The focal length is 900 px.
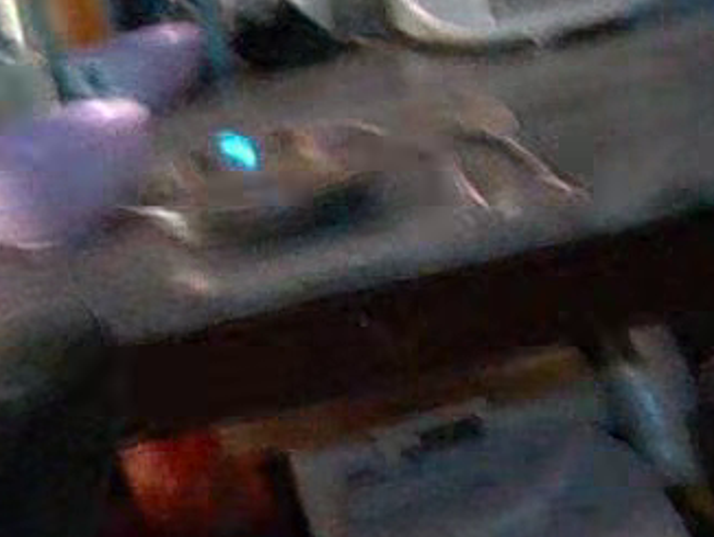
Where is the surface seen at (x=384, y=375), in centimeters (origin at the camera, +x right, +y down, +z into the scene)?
(1.5, 5.8, 47.5)

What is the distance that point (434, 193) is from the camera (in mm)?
518

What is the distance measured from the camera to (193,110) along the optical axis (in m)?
0.870

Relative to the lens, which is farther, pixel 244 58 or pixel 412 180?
pixel 244 58

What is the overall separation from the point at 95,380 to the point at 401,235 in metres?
0.381

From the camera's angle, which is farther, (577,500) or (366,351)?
(577,500)

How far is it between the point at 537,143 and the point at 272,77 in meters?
0.452

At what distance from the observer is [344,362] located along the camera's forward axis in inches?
18.30

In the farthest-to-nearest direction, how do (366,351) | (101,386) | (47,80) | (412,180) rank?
(47,80)
(412,180)
(366,351)
(101,386)

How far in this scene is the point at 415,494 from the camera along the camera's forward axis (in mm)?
977

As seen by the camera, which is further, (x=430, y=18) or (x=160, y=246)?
(x=430, y=18)

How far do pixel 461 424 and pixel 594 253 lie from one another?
0.581 metres

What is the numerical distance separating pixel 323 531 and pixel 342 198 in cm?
66.9

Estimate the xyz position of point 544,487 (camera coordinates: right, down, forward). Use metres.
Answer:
(0.202, 0.237, 0.950)

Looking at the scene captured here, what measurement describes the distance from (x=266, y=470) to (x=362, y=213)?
2.079ft

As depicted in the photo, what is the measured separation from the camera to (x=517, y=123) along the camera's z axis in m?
0.601

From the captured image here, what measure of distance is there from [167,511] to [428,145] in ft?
2.143

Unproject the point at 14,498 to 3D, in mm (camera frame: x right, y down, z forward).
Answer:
(-28, 19, 71)

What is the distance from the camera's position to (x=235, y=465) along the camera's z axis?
1.055 meters

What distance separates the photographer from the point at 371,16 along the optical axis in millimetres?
1048

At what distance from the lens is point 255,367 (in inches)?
17.95

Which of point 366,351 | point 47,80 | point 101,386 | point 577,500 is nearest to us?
point 101,386

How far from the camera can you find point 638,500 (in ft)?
3.060
